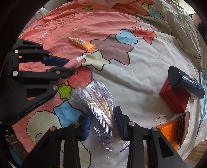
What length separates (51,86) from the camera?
8.4cm

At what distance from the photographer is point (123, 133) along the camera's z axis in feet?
0.222

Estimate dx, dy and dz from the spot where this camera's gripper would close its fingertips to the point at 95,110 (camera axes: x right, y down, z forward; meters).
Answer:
(-0.012, -0.007, -0.027)

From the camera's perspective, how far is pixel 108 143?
10.2 centimetres

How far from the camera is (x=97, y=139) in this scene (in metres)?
0.113

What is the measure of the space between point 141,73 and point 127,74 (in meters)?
0.030

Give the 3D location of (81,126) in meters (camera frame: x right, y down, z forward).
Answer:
(-0.023, 0.041, 0.075)

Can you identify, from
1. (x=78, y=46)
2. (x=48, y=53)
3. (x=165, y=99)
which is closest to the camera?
(x=48, y=53)

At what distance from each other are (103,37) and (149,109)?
18.1 centimetres

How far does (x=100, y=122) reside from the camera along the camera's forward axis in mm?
100

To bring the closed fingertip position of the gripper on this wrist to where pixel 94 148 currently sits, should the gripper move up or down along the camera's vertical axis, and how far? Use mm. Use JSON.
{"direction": "down", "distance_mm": 68}

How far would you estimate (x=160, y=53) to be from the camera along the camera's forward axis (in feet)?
0.501

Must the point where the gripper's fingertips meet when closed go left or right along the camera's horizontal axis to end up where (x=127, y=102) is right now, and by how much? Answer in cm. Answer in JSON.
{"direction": "right", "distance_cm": 3.9}

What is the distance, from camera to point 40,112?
0.124m

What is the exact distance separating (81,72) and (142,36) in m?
0.186

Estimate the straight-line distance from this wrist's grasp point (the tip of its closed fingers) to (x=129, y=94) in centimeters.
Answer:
5.0

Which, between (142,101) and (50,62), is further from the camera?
(142,101)

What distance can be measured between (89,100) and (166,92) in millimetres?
135

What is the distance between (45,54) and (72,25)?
0.513ft

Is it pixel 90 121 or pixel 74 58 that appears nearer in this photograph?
pixel 90 121

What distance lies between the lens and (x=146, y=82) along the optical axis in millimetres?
134

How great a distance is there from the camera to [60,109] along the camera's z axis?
12.6 cm

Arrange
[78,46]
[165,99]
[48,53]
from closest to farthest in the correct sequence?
[48,53], [165,99], [78,46]

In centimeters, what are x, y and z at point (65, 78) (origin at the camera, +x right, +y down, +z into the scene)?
(-6.1, -1.6, 11.5)

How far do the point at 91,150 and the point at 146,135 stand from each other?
102 mm

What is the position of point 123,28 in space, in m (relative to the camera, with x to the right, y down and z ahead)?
(0.054, -0.164, 0.169)

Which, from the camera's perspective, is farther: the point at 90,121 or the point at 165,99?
the point at 165,99
